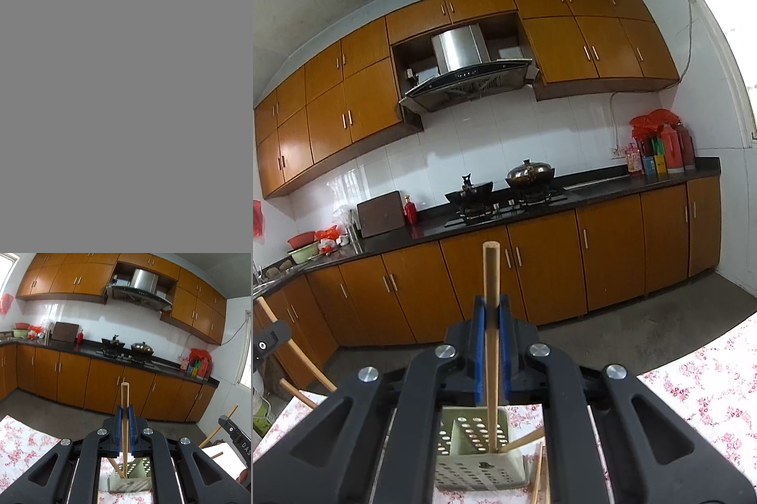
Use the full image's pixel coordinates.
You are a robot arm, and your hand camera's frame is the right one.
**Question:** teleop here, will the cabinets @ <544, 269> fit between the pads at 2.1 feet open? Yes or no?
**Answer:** yes

